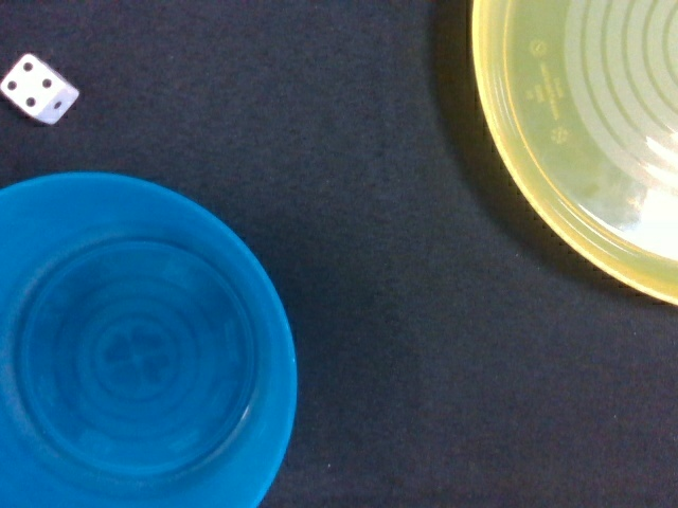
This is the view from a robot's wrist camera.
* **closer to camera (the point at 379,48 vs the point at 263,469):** The point at 263,469.
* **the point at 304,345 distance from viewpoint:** 230 mm.
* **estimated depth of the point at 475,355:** 229 mm.
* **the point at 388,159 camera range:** 230 mm.
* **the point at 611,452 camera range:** 228 mm.
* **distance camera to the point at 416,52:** 230 mm.
